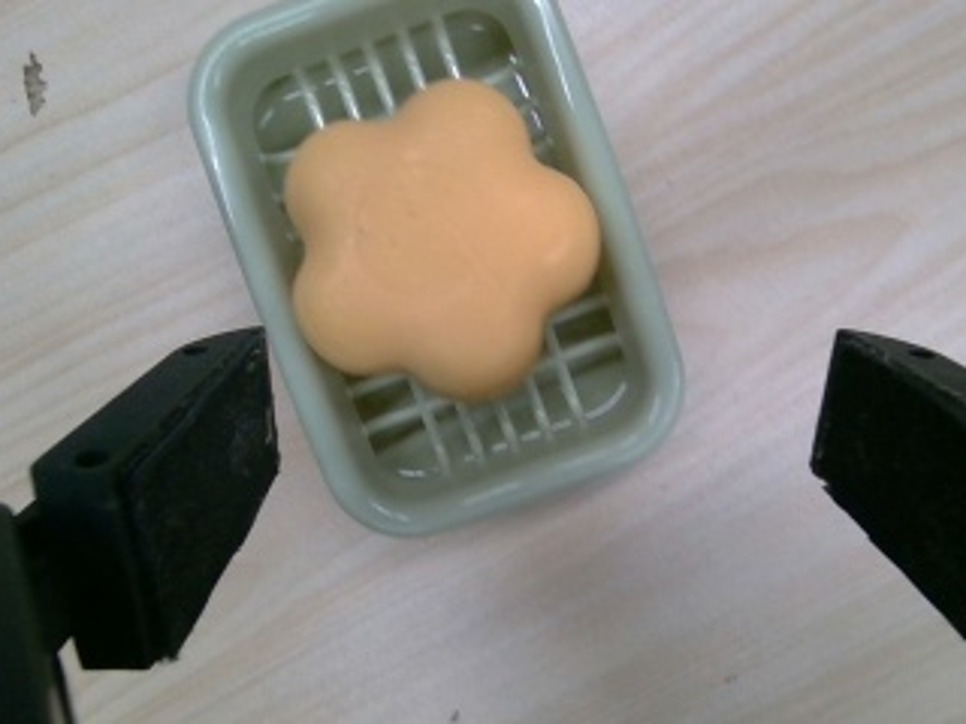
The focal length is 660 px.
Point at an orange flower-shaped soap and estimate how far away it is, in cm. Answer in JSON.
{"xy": [445, 236], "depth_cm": 13.2}
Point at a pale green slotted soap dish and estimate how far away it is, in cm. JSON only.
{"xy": [653, 387], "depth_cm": 14.8}
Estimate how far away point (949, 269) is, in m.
0.18
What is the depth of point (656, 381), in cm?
14.8
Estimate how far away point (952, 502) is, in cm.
7.5
